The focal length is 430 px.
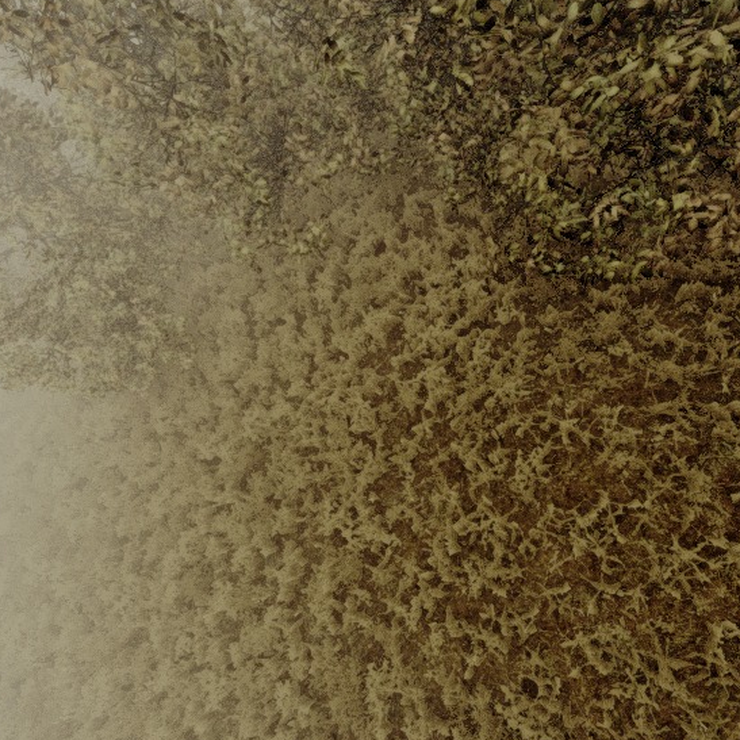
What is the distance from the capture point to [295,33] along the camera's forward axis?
5.76 metres

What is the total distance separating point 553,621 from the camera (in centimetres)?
559

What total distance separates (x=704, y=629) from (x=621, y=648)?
0.88 metres

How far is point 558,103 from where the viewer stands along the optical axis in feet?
11.0

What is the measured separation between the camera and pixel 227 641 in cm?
766

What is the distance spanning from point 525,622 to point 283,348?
6183 mm

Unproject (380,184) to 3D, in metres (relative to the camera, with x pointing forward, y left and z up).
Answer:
(8.56, -0.19, 3.67)

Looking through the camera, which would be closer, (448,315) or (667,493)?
(667,493)

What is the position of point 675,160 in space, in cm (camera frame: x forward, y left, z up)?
(424, -290, 200)

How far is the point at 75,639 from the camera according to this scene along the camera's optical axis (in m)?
9.06

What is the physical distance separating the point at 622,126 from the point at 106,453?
11.7 metres

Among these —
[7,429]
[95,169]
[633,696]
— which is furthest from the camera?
[7,429]

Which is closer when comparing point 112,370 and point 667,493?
point 667,493

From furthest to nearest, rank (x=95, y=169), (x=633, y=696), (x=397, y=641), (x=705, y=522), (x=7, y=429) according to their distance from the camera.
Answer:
(x=7, y=429), (x=95, y=169), (x=397, y=641), (x=705, y=522), (x=633, y=696)

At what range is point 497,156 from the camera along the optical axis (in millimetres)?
5217

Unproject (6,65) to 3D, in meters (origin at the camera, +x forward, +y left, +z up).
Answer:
(12.02, 10.52, 8.79)

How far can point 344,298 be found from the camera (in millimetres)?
8213

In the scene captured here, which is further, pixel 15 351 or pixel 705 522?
pixel 15 351

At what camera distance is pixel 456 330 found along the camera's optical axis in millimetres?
7249

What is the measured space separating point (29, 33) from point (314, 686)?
8.71 m

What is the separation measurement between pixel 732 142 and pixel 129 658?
12.2 meters

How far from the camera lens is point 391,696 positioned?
6.04 meters

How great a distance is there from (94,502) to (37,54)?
930 cm
